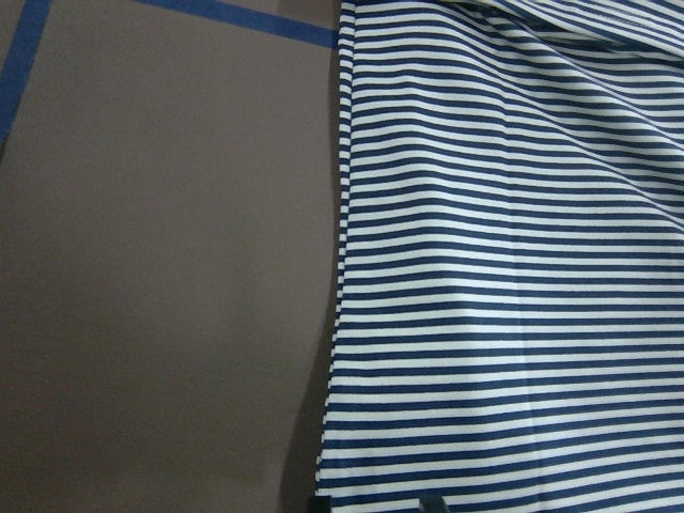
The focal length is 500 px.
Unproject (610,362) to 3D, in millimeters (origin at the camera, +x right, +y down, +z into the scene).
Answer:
(123, 48, 228)

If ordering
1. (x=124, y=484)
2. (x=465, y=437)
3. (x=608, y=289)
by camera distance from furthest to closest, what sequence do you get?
(x=608, y=289) → (x=465, y=437) → (x=124, y=484)

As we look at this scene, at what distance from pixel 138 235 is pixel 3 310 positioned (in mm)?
53

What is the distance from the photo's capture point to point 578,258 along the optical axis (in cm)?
23.6

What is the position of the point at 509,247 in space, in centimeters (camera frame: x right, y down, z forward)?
(7.7, -0.6, 22.9)

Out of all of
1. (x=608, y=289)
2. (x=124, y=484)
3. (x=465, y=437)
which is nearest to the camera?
(x=124, y=484)

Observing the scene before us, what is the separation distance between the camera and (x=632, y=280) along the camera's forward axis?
0.782 feet

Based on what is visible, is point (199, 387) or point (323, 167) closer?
point (199, 387)

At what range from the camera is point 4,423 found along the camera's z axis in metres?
0.172

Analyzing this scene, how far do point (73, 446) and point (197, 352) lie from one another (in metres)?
0.052

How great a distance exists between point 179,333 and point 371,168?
0.350 ft

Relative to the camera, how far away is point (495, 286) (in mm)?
221

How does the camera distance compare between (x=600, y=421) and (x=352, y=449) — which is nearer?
(x=352, y=449)

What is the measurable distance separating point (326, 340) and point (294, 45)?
135 millimetres

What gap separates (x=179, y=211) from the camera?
0.661 ft

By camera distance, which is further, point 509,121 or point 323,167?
point 509,121

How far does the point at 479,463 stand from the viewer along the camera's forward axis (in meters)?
0.202

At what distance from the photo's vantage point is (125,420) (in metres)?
0.181

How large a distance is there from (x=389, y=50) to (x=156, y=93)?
108mm

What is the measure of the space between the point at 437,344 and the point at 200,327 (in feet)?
0.316

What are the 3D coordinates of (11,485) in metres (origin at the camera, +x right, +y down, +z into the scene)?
(-0.113, 0.077, 0.168)

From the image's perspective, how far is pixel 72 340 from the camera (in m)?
0.183

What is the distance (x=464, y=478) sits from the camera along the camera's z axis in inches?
7.87
